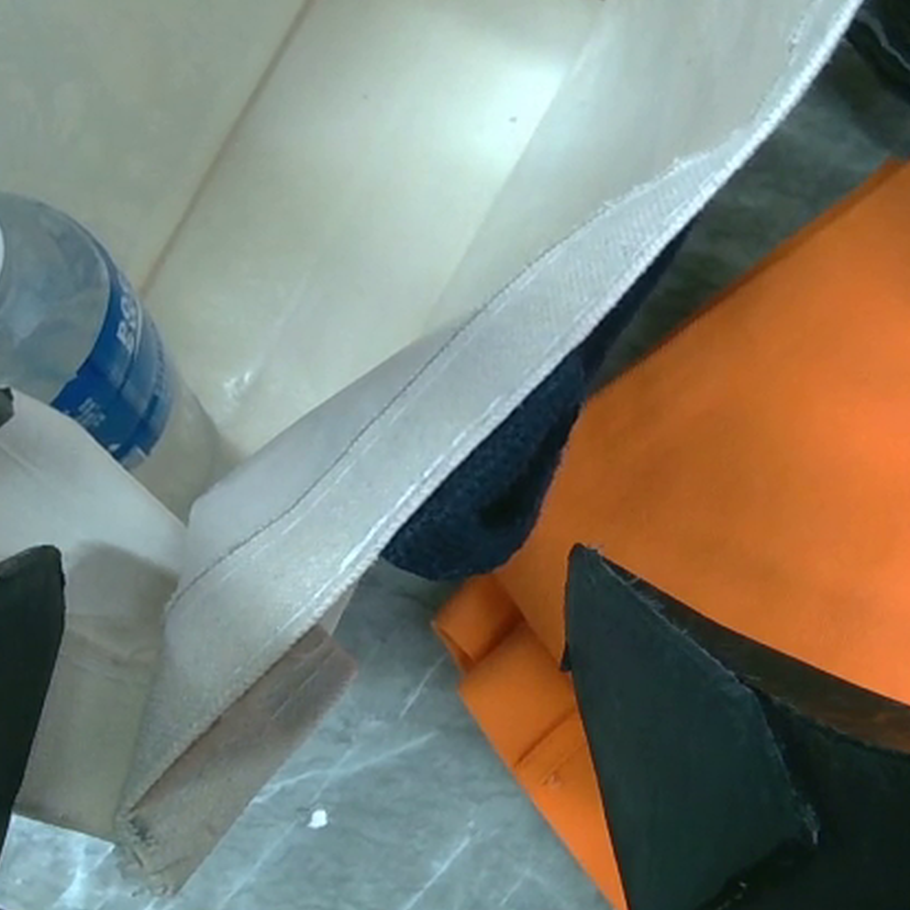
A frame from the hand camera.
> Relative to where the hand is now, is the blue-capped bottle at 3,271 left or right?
left
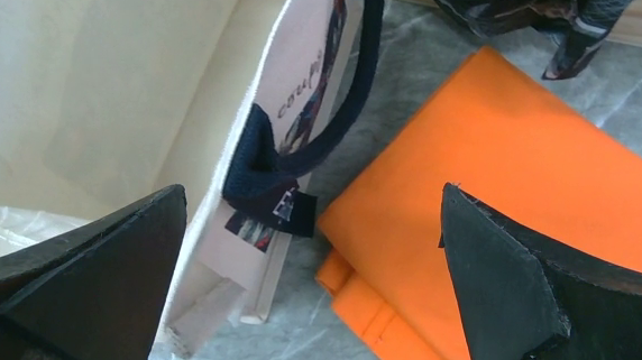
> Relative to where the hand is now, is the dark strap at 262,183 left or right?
left
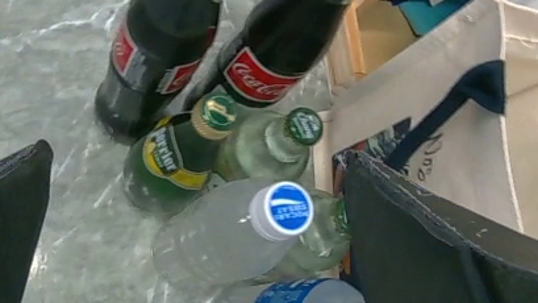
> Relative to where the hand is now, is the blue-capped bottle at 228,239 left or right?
right
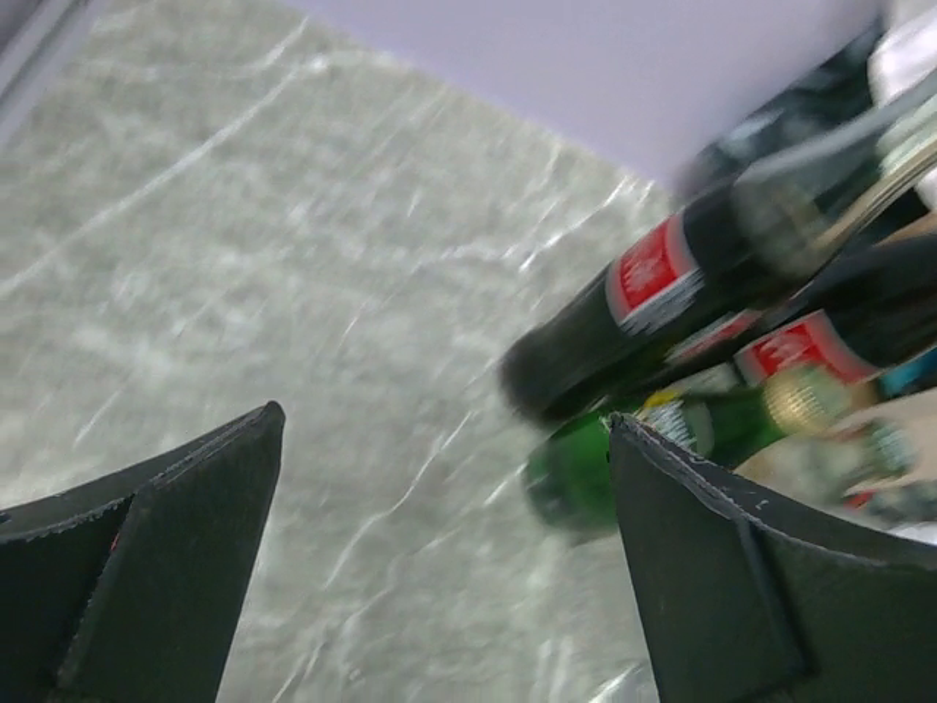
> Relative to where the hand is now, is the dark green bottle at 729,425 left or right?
right
